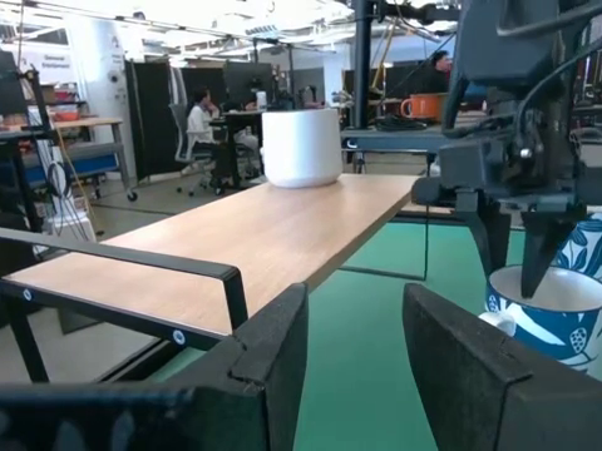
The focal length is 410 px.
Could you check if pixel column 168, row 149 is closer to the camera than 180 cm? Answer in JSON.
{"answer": false}
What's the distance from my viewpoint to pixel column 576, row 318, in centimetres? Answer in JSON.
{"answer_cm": 25.4}
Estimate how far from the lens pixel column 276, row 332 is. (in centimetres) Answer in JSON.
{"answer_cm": 7.5}
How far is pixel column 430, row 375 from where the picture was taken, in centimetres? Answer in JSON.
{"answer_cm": 8.4}
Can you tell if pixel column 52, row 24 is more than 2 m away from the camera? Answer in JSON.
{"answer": true}
